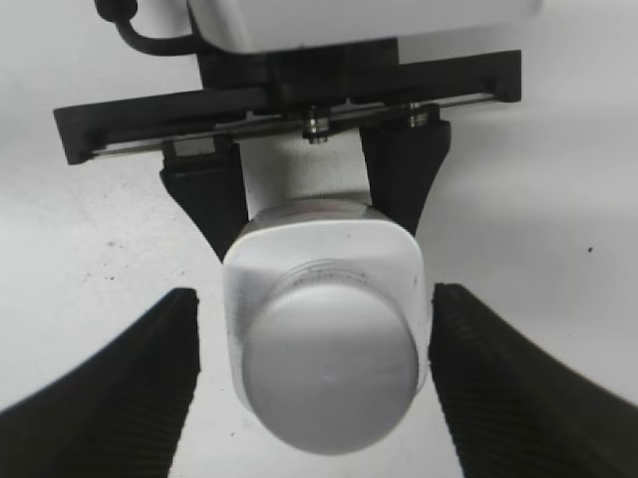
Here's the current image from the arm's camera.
**Determine whether the cap located at (332, 378) is within 0.05 m of the end-effector fingertips. Yes or no?**
Yes.

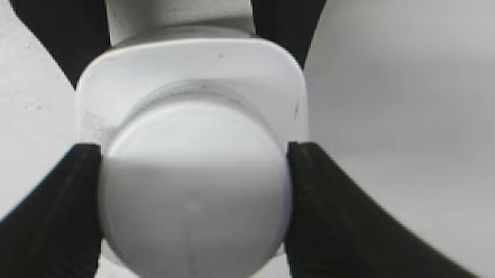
**Determine whether the cap located at (193, 209) is within 0.013 m of the end-effector fingertips. Yes or no?**
No.

